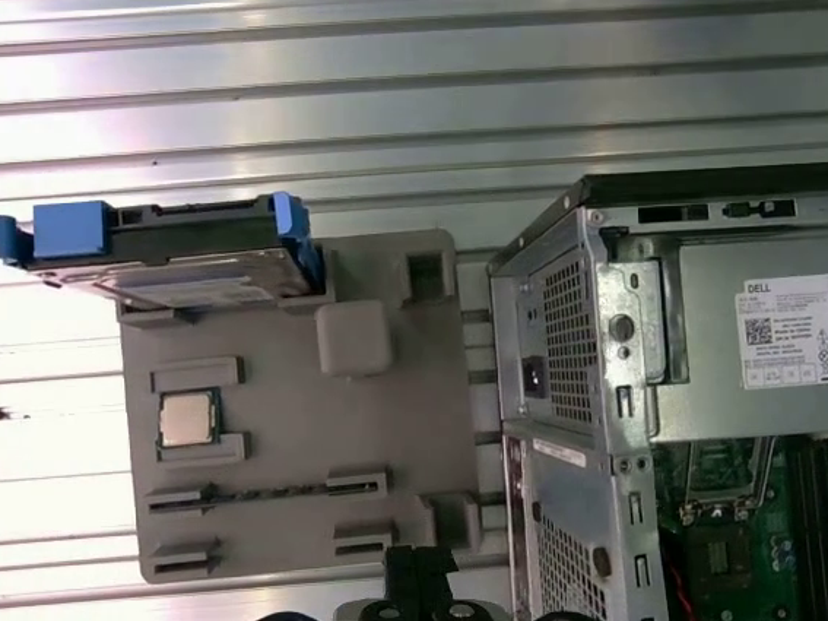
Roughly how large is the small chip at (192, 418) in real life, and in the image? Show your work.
Real size: about 3.5 cm
Endpoints: (160, 421), (216, 416)
Apparent size = sqrt((216 - 160)^2 + (421 - 416)^2) = 56 px
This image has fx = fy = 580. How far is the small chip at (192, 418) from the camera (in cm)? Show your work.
Distance from the camera = focal length * real size / apparent size = 580 * 3.5 / 56 = 36.2 cm
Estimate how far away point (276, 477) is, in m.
0.365
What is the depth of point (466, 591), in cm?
37.3
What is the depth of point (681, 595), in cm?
36.0
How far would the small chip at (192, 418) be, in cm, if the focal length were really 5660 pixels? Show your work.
Distance from the camera = focal length * real size / apparent size = 5660 * 3.5 / 56 = 353.8 cm
